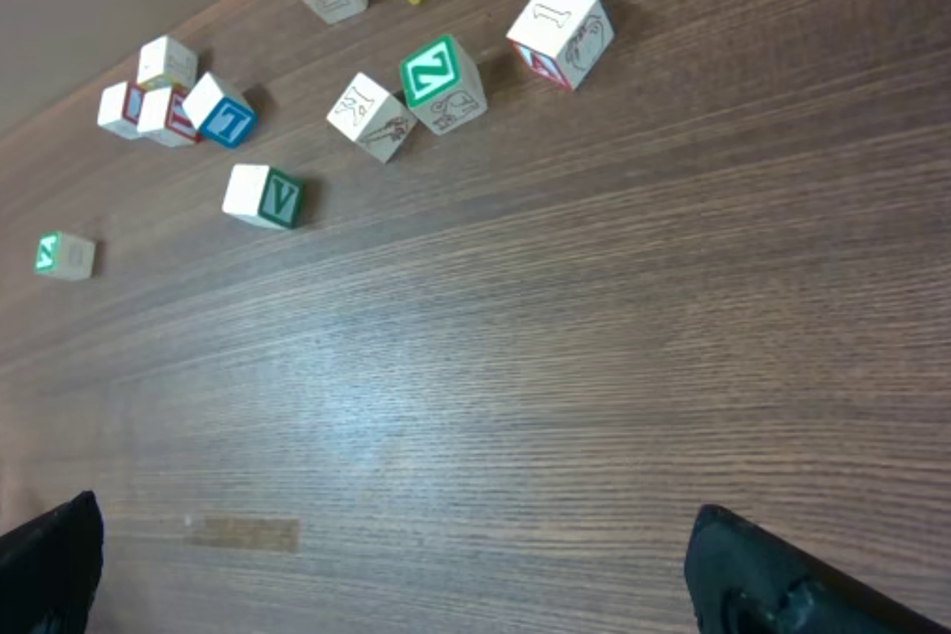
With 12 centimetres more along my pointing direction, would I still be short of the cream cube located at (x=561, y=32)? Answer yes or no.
Yes.
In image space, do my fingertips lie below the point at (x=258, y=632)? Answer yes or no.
No.
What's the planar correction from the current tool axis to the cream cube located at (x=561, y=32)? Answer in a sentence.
Aligning the claw with the cream cube located at (x=561, y=32) in the tool frame takes 7.0 centimetres to the right and 7.1 centimetres up.
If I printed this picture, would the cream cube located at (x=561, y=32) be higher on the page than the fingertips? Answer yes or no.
Yes.
